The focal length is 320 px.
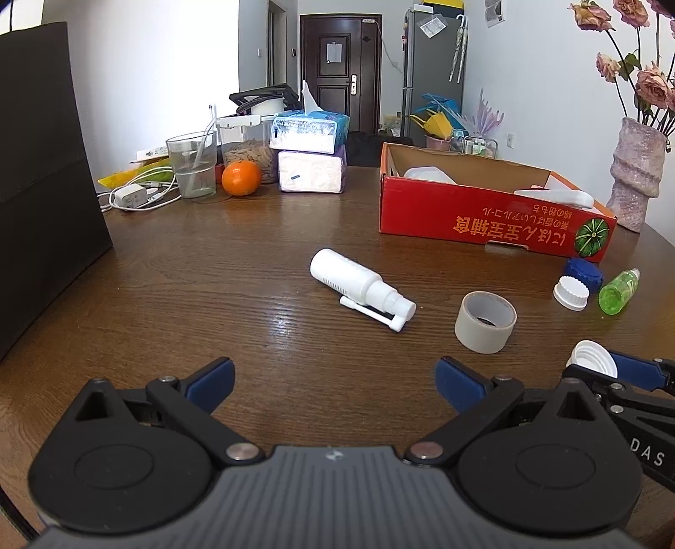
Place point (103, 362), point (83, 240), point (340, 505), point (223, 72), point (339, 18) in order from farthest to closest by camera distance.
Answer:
1. point (339, 18)
2. point (223, 72)
3. point (83, 240)
4. point (103, 362)
5. point (340, 505)

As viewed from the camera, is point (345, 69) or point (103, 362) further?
point (345, 69)

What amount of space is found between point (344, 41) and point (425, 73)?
77.13 inches

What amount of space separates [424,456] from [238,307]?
214 mm

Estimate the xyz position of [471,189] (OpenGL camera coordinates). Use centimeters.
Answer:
(14.3, 9.8, -30.4)

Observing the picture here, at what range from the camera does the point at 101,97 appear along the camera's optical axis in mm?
2139

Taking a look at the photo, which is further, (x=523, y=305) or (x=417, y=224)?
(x=417, y=224)

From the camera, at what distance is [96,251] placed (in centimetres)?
30.9

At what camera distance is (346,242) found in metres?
0.340

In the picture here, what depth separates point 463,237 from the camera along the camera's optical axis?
1.116 ft

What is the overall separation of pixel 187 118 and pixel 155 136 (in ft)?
1.338

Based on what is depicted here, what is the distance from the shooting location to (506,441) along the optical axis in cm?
5.7

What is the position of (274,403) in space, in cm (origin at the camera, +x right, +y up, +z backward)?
(-3.7, -7.2, -17.5)

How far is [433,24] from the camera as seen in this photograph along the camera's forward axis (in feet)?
6.667

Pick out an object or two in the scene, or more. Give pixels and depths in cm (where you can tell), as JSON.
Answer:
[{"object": "black bag", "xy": [42, 169]}, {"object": "white spray bottle", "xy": [359, 285], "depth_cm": 23.6}]

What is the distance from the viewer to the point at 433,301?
0.839 ft

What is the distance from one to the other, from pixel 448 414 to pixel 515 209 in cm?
25.0

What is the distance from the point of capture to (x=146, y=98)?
2176mm
